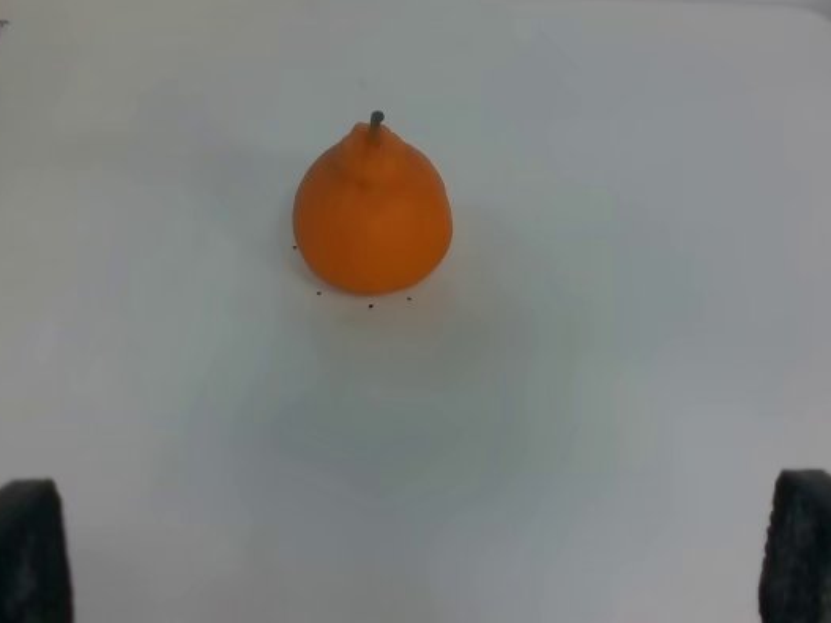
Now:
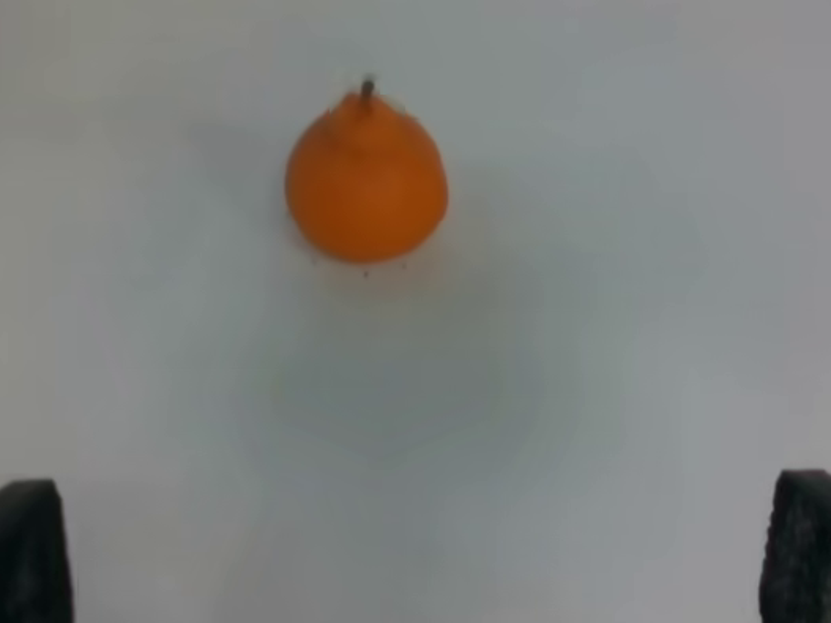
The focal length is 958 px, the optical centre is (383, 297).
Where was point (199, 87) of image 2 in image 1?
[210, 118]
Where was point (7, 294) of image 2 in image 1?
[16, 318]
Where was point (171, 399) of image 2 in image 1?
[176, 425]
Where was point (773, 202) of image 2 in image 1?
[773, 241]
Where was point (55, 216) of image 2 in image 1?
[66, 242]
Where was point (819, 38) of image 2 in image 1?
[819, 81]
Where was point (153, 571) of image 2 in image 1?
[155, 596]
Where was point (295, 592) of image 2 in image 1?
[296, 619]
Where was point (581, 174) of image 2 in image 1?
[583, 210]
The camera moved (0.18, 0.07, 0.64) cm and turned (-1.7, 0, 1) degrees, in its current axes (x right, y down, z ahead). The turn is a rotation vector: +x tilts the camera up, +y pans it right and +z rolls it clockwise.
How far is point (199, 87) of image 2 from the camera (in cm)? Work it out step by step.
In image 1: (210, 118)
Lens distortion: small
Without the rotation = (210, 118) rotated by (1.7, 0, -1) degrees = (206, 91)
Disparity in x = 206 - 199 = 7 px, too small to triangulate
Depth by eye ≈ 56.7 cm
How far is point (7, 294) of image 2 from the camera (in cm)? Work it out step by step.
In image 1: (16, 318)
Lens distortion: small
Without the rotation = (16, 318) rotated by (1.7, 0, -1) degrees = (16, 296)
Disparity in x = 16 - 7 = 9 px, too small to triangulate
Depth by eye ≈ 46.2 cm
